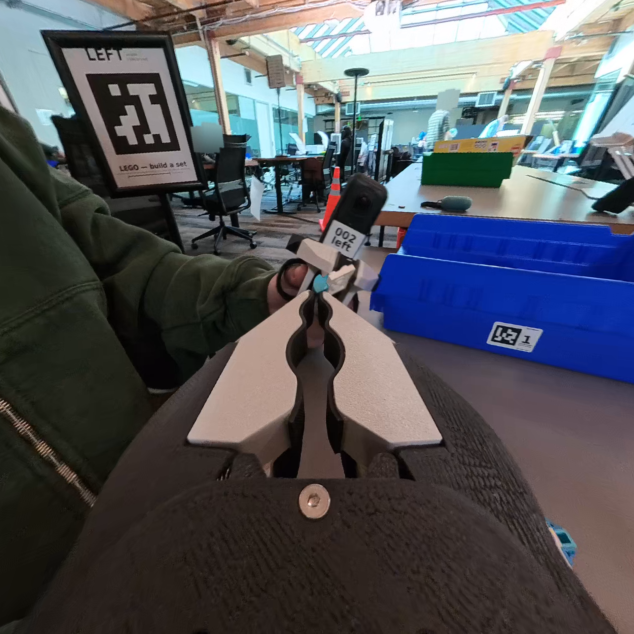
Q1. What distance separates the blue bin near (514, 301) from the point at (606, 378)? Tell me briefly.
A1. That's roughly 12.2 cm.

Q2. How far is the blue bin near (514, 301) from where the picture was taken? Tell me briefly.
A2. Estimated at 25.2 cm.

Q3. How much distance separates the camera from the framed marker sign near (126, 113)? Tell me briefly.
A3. Looks like 62.5 cm.

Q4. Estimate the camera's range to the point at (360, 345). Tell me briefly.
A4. Around 9.5 cm.

